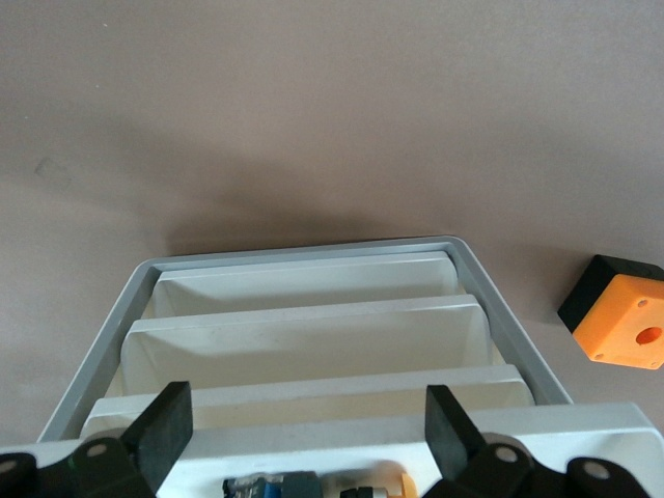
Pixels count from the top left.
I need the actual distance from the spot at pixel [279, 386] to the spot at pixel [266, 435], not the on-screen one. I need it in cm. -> 6.6 cm
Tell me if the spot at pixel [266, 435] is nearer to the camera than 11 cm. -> No
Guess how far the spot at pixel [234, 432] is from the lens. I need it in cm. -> 16.9 cm
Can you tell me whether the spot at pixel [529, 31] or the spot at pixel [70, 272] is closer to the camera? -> The spot at pixel [529, 31]
